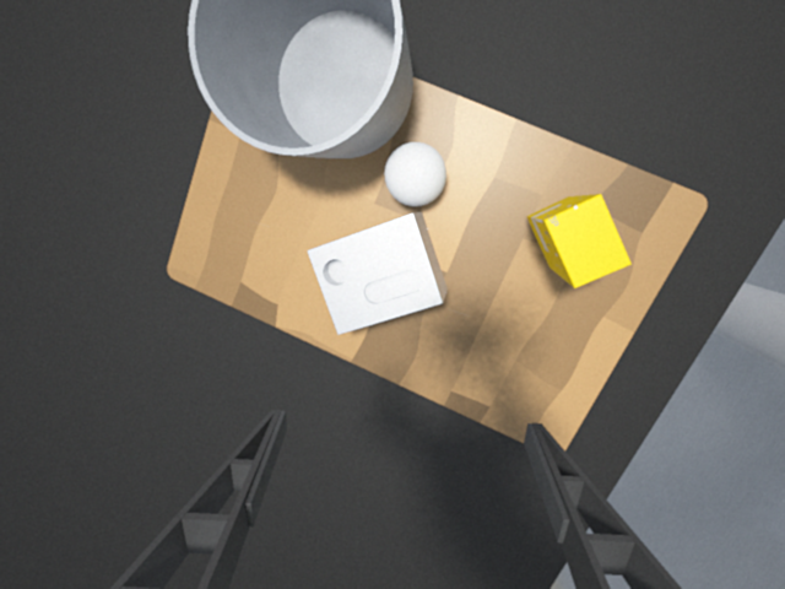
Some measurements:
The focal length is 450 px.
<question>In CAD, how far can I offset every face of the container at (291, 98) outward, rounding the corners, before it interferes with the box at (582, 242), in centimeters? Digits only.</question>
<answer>12.5</answer>
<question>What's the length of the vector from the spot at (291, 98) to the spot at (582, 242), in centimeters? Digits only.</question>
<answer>27.3</answer>
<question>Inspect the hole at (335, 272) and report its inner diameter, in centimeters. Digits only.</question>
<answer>2.2</answer>
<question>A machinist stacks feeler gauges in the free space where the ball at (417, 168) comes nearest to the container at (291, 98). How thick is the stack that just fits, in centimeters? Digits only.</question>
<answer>1.3</answer>
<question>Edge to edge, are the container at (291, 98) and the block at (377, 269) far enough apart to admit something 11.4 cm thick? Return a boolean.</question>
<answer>False</answer>
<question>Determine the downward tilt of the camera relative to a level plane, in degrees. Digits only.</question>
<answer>75</answer>
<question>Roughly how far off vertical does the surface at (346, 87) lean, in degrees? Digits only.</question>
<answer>90</answer>
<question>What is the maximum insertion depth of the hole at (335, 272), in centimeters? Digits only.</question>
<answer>1.5</answer>
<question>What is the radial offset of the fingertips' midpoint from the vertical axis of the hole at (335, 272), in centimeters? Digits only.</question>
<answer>9.0</answer>
